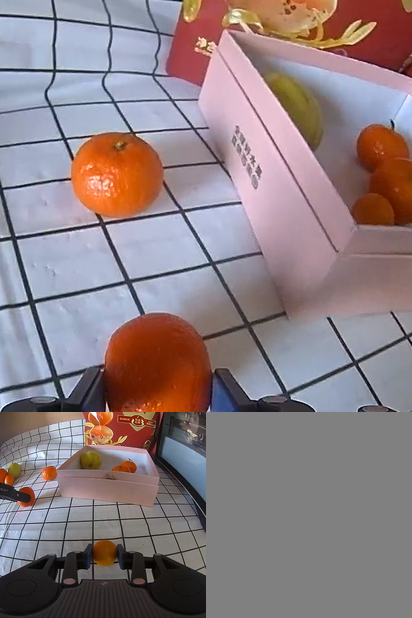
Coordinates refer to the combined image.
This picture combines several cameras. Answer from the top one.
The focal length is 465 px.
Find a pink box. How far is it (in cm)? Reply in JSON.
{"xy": [288, 182], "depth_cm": 22.4}
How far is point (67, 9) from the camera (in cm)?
29.3
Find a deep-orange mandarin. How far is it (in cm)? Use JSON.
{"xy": [156, 373], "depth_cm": 13.0}
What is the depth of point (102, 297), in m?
0.213
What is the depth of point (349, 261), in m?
0.192
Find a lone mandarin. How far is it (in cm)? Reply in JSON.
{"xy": [117, 173], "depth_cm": 22.0}
